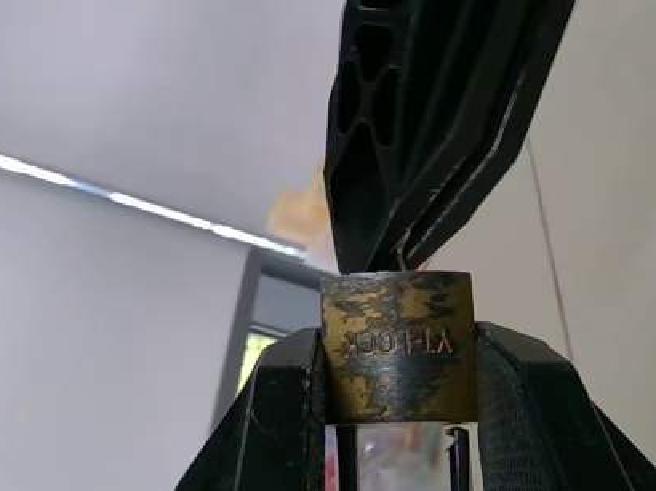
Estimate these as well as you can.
- the surface at (552, 250) depth value: 341 mm.
- distant one of the surface at (562, 266), the surface at (408, 240): The surface at (562, 266).
- distance the surface at (375, 266) to the brass padlock located at (397, 344): 16 mm.
- deeper of the surface at (28, 226) and the brass padlock located at (397, 344): The surface at (28, 226).
- the surface at (375, 266) distance from viewpoint: 104 mm.
- the surface at (404, 63) distance to camera: 89 mm.
